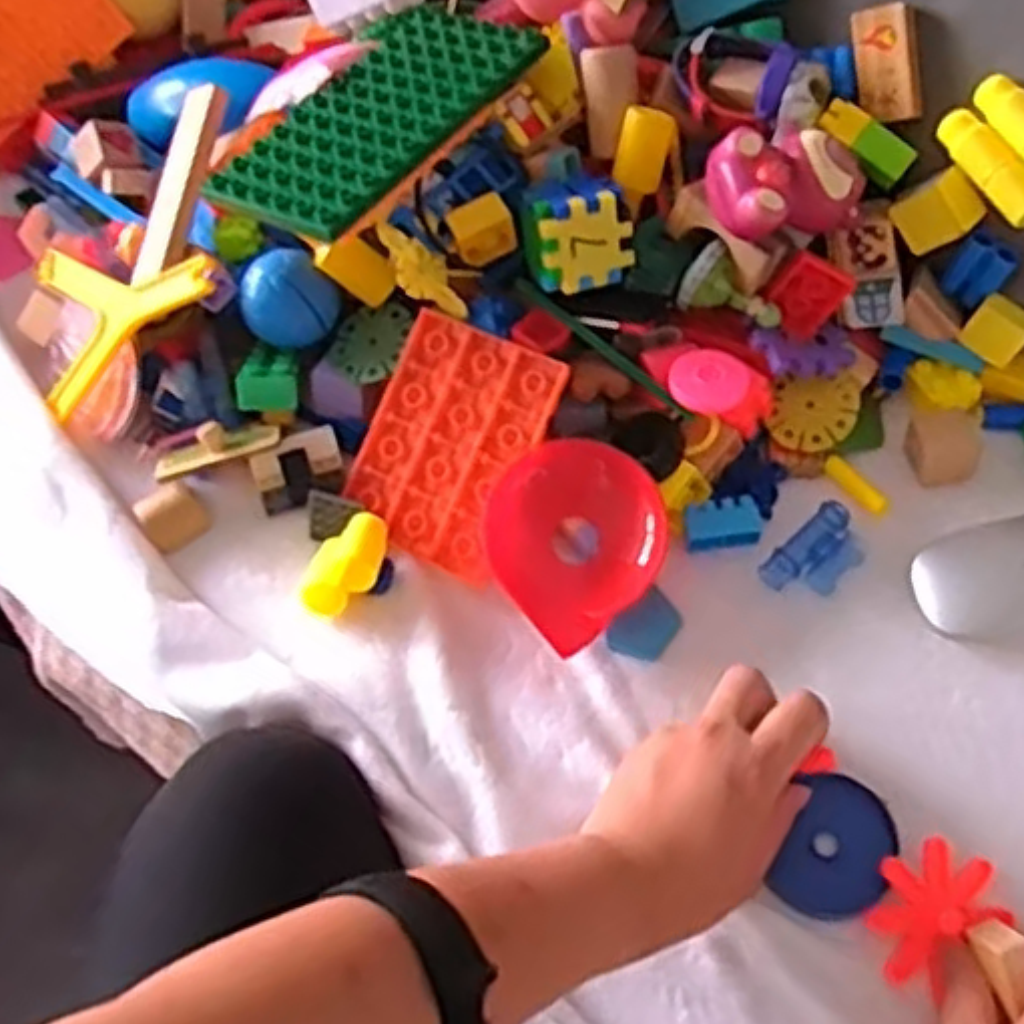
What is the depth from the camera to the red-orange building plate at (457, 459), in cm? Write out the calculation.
Edges: (492, 334), (404, 555)
True size across the line of sight ≈ 13.0 cm
Apparent size = √((492 - 404)² + (555 - 334)²) = 238 px
Focal length ≈ 1180 px
Distance from the camera = focal length × true size / apparent size = 1180 × 13.0 / 238 = 64.5 cm
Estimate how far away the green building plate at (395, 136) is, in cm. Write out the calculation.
Edges: (208, 192), (547, 41)
True size across the line of sight ≈ 20.4 cm
Apparent size = √((547 - 208)² + (192 - 41)²) = 371 px
Distance from the camera = focal length × true size / apparent size = 1180 × 20.4 / 371 = 64.9 cm
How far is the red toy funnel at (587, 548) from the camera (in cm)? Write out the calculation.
Edges: (507, 597), (648, 473)
True size across the line of sight ≈ 9.6 cm
Apparent size = √((648 - 507)² + (597 - 473)²) = 188 px
Distance from the camera = focal length × true size / apparent size = 1180 × 9.6 / 188 = 60.3 cm
